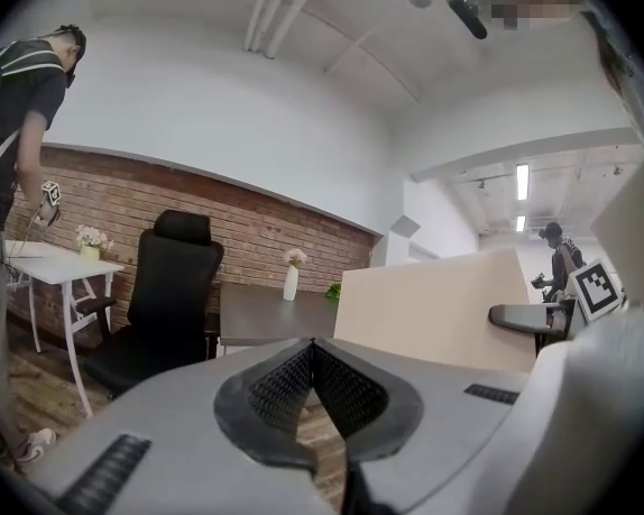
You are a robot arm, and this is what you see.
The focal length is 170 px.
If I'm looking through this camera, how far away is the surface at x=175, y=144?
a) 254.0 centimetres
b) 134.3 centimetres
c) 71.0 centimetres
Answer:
c
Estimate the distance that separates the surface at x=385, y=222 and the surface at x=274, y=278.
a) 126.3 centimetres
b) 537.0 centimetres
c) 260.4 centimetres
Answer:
a
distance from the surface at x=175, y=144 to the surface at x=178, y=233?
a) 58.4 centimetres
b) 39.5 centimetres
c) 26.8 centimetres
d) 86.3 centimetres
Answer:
a
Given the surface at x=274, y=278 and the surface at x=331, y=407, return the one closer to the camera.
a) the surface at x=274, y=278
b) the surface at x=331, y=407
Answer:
b
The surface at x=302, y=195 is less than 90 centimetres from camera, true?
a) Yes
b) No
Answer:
b
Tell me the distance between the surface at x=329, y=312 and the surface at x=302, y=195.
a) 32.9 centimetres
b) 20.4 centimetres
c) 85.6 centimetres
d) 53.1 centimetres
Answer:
c
